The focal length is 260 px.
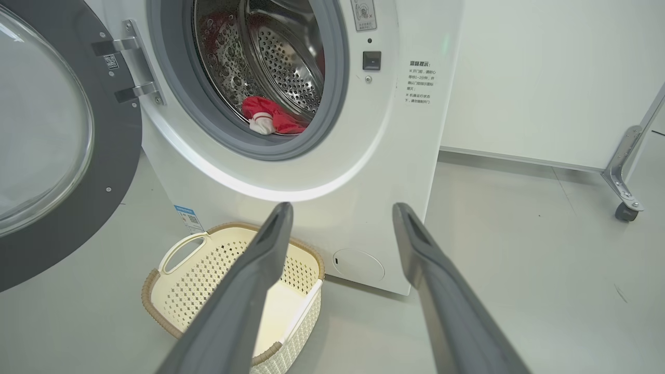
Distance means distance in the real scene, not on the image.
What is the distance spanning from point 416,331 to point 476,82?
755mm

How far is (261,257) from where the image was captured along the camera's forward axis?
3.28 inches

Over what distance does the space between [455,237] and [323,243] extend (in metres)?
0.412

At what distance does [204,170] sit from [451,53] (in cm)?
46.4

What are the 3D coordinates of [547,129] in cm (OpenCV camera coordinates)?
(69.9, -24.5, 79.0)

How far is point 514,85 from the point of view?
752 mm

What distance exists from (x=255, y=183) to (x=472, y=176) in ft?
2.666

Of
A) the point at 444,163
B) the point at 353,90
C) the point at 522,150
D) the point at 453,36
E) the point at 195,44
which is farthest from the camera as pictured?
the point at 444,163

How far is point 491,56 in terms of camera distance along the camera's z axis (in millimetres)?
731

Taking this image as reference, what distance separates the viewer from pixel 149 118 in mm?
477

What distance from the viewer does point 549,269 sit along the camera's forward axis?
60.4 centimetres

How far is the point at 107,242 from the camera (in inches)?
29.68

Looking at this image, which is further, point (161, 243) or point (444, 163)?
point (444, 163)

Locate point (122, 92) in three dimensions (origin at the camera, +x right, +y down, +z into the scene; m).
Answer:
(-0.321, -0.176, 0.383)

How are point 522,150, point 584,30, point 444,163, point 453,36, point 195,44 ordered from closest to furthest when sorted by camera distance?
1. point 453,36
2. point 195,44
3. point 584,30
4. point 522,150
5. point 444,163

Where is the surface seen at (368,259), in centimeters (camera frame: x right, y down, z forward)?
(7.6, 11.0, 51.4)

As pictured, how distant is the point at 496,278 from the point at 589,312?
18.6 cm

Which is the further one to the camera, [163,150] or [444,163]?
[444,163]

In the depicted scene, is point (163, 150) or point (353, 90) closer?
point (353, 90)

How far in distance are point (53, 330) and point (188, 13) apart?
0.718 metres

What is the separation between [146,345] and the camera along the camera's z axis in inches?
19.87

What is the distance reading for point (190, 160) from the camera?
0.508 meters

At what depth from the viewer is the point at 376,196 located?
1.336 feet
